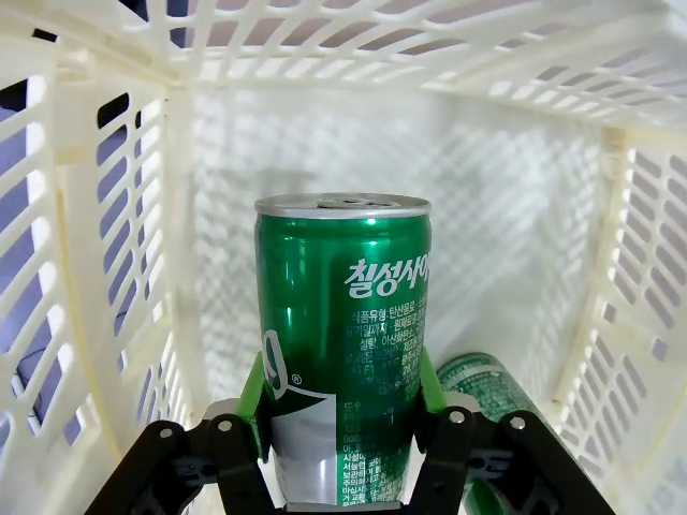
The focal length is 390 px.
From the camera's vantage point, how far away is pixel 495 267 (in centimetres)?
19.6

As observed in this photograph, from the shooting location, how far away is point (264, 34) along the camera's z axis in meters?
0.10

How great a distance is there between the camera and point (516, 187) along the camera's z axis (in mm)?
183

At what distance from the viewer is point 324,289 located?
0.10m

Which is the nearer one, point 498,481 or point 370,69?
point 498,481

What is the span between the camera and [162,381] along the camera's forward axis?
15.9 cm

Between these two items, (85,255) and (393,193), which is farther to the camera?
(393,193)

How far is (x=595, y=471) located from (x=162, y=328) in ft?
0.82

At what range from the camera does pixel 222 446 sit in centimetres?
9.1

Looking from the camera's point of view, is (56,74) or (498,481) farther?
(498,481)

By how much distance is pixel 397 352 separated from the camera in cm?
10.5

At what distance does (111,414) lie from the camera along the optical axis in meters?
0.11

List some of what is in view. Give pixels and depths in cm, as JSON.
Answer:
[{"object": "Shopping basket", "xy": [107, 268], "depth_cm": 11.0}, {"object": "upright green can", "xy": [344, 321], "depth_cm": 9.8}]

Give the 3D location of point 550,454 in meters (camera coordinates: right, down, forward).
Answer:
(0.053, 0.049, 0.082)

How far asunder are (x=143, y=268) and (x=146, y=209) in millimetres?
24

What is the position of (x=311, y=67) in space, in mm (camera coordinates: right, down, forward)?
(-12, -74, 133)

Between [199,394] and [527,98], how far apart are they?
0.23 meters

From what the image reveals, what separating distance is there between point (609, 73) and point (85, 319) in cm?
16.9
